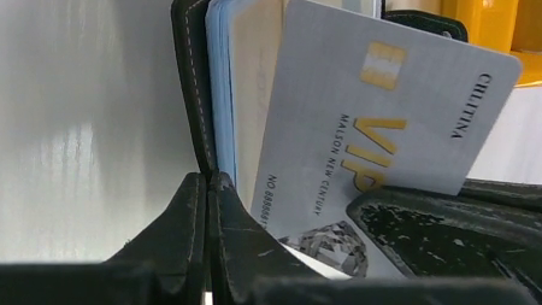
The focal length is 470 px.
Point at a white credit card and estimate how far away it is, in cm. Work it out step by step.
Pixel: (381, 101)
Endpoints: (268, 120), (466, 175)
Span in pixels = √((466 − 268)² + (175 − 120)²) = 205 px
Physical span ≈ 5.5 cm
Depth = focal length × physical span / span in pixels = 470 × 5.5 / 205 = 12.6 cm
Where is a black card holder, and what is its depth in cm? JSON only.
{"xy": [190, 5], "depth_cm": 12.3}
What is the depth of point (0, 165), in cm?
14.8
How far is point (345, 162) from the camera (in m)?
0.14
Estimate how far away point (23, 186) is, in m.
0.15
